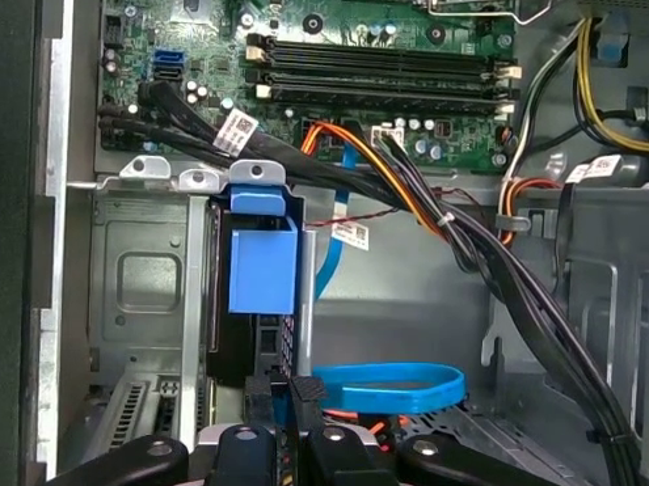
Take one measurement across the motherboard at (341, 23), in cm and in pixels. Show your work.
Actual size ≈ 24.5 cm
Edge pixels: (102, 19), (513, 26)
Apparent size = √((513 − 102)² + (26 − 19)²) = 411 px
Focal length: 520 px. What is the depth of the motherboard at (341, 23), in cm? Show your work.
Depth = focal length × actual size ÷ apparent size = 520 × 24.5 ÷ 411 = 31.0 cm
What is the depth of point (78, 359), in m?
0.270
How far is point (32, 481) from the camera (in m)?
0.148
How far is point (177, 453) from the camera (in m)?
0.105
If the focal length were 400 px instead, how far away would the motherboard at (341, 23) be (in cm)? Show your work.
Depth = focal length × actual size ÷ apparent size = 400 × 24.5 ÷ 411 = 23.8 cm
